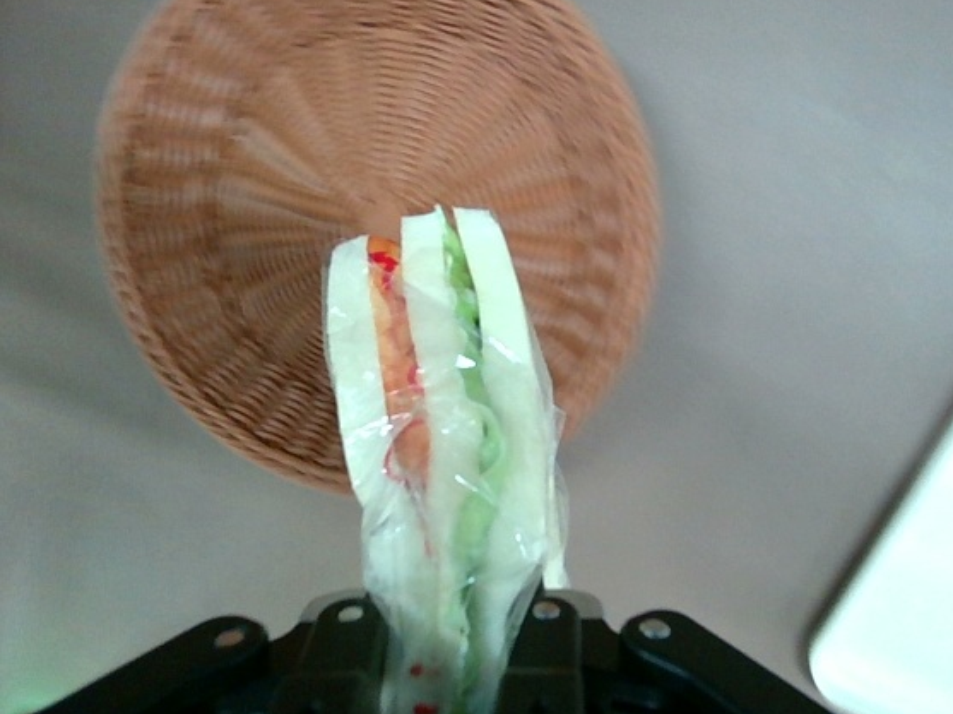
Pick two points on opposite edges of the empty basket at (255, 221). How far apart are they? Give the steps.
True size: about 29.0 cm
Edges: (109, 268), (640, 120)
Size in the image = sqrt((640 - 109)^2 + (268 - 120)^2) = 551 px
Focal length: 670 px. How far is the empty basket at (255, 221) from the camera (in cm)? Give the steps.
Depth = focal length * true size / size in the image = 670 * 29.0 / 551 = 35.3 cm
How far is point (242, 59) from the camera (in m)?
0.357
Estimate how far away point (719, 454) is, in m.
0.400
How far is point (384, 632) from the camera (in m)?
0.113
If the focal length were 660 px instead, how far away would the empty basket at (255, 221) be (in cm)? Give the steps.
Depth = focal length * true size / size in the image = 660 * 29.0 / 551 = 34.7 cm
